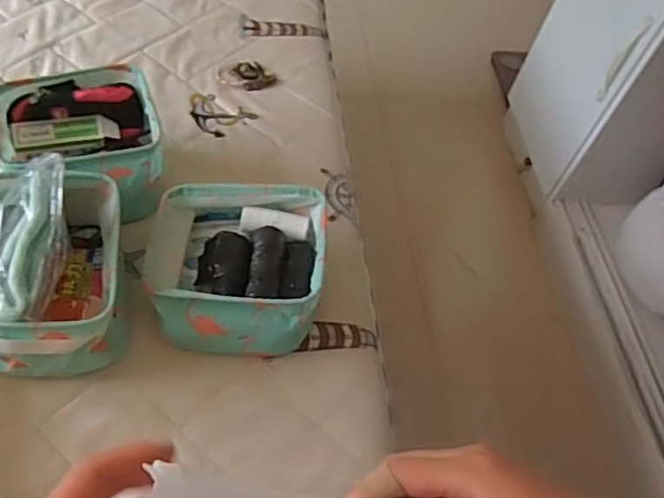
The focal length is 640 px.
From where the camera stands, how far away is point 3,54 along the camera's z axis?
976 millimetres

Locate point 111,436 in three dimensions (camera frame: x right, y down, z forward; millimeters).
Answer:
(-244, 207, 669)

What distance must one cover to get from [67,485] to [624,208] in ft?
4.647

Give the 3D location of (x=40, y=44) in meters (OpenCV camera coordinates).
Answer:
(-0.485, -0.340, 1.005)

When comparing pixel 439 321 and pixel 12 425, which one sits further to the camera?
pixel 439 321

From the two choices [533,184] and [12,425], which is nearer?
[12,425]

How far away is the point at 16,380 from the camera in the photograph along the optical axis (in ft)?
2.202

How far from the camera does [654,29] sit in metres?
1.177

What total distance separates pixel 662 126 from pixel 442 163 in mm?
894

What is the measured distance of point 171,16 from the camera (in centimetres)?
110.6

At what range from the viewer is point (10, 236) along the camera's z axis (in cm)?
59.9

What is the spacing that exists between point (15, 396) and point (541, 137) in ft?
4.140

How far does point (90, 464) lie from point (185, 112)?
759 millimetres

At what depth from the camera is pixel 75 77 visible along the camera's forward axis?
2.673 ft

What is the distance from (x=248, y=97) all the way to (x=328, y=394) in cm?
51.0

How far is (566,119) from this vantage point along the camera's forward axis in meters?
1.437

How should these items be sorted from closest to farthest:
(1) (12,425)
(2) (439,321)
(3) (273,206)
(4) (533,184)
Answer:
(1) (12,425), (3) (273,206), (4) (533,184), (2) (439,321)

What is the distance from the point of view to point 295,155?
94.8 cm

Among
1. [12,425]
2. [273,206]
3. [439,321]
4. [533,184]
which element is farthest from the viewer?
[439,321]

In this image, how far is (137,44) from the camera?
3.440ft

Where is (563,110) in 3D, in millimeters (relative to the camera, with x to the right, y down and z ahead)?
(477, -292, 1446)

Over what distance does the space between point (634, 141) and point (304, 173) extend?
79.0 cm

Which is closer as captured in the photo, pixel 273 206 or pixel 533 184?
pixel 273 206
